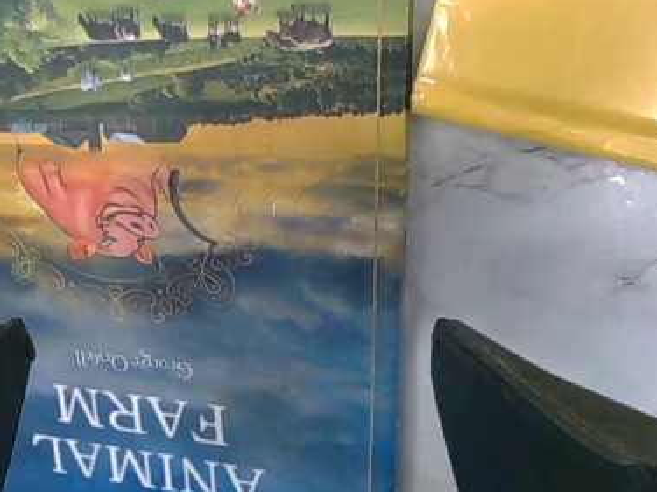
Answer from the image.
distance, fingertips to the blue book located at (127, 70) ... 66 mm
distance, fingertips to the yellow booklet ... 99 mm
